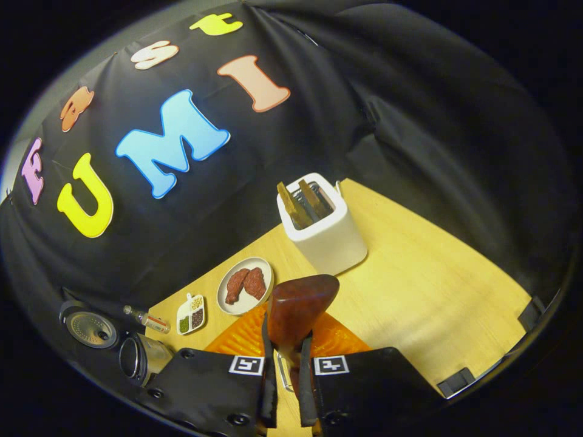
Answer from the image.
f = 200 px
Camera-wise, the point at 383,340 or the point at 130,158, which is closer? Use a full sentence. Weighing the point at 383,340 against the point at 130,158 for camera distance, the nearer is the point at 383,340.
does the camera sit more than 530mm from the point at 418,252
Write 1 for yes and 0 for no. 0
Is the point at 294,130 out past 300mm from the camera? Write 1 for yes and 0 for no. 1
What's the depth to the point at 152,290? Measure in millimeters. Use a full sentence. The range from the camera to the point at 152,290 is 655mm.
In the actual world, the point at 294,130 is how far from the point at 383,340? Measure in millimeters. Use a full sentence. The Euclidean distance from the point at 294,130 to the point at 383,340 measures 739mm.
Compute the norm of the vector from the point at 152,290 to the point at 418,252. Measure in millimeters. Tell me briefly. Straight-line distance, the point at 152,290 to the point at 418,252: 986mm.
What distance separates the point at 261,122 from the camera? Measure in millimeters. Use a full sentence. The distance from the camera to the point at 261,122 is 595mm.
